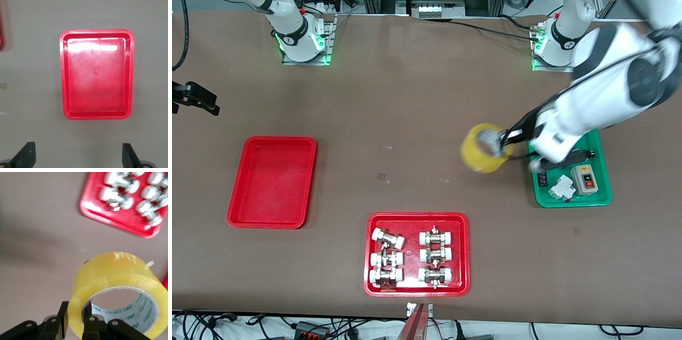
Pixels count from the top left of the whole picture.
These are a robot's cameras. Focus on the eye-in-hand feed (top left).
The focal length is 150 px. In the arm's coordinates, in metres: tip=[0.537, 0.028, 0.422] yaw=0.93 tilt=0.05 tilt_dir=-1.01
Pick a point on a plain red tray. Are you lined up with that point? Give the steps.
Plain red tray: at (96, 76)
Where the gripper would land: (88, 89)
Gap right in the picture ≈ 0.034 m
Gap up in the picture ≈ 0.053 m
Picture right, in the arm's axes = (cos(yaw), sin(yaw)) = (cos(0.93), sin(0.93)) = (0.598, 0.802)
Picture up, in the arm's axes = (-sin(yaw), cos(yaw)) = (-0.802, 0.598)
Move = gap right × picture right + gap up × picture up = 0.034 × (0.598, 0.802) + 0.053 × (-0.802, 0.598) = (-0.022, 0.059) m
Goal = tip + move = (0.537, 0.028) + (-0.022, 0.059) = (0.515, 0.087) m
Length of the move = √((-0.022)² + 0.059²) = 0.063 m
Lined up (within 0.02 m)? 0.063 ≥ 0.02, so no
